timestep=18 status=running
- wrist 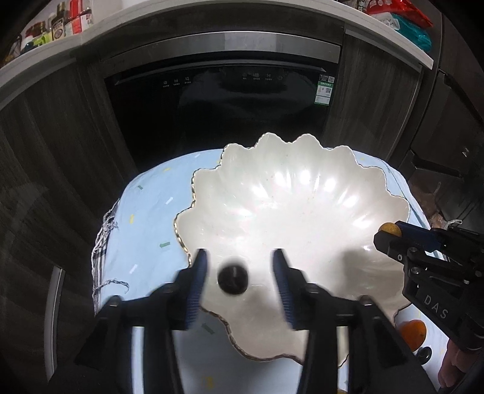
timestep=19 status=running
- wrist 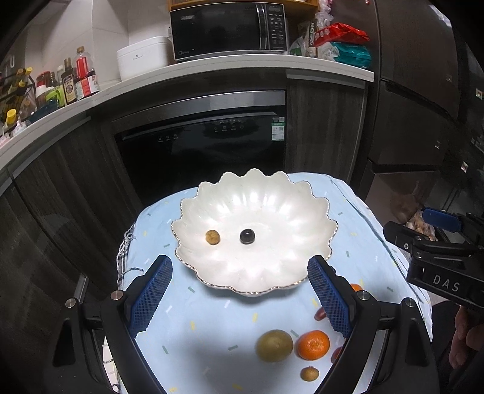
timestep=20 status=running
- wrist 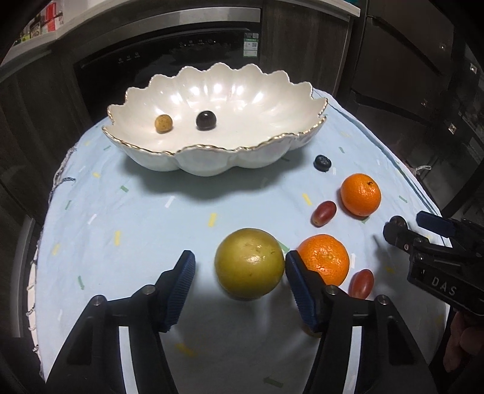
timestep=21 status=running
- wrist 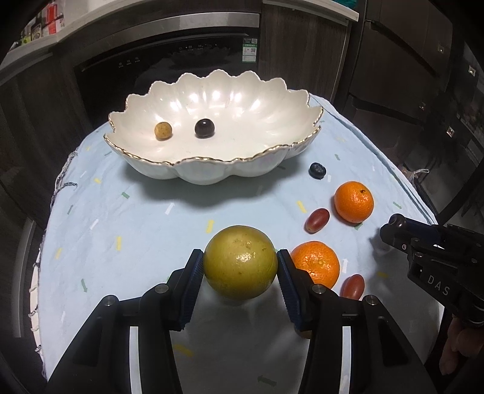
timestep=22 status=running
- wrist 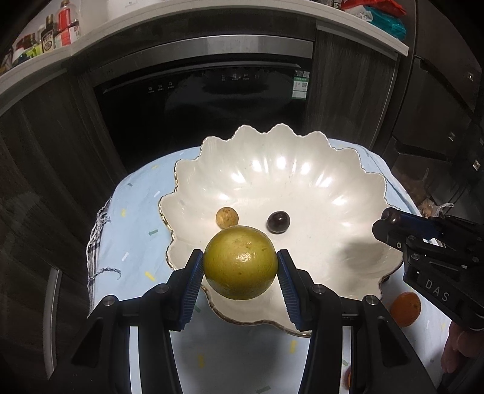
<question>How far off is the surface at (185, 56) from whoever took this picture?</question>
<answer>315 millimetres.</answer>
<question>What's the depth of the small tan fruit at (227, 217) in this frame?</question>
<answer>219 millimetres.</answer>
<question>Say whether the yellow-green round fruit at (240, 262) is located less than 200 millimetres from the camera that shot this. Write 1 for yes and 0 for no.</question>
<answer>1</answer>
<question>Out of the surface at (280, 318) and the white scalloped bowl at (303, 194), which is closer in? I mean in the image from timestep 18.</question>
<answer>The surface at (280, 318).</answer>
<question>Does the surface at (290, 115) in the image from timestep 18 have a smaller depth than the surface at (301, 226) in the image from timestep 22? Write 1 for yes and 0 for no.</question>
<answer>0</answer>
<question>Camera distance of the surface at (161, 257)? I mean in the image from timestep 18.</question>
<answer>209 millimetres.</answer>
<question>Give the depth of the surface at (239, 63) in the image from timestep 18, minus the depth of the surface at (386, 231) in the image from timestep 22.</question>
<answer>199 millimetres.</answer>
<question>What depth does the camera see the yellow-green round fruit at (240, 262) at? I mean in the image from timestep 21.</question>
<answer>93 millimetres.</answer>
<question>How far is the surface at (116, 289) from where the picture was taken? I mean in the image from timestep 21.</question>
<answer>128 millimetres.</answer>
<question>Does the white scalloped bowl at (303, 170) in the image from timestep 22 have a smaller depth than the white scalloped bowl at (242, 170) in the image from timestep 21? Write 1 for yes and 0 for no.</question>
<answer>0</answer>
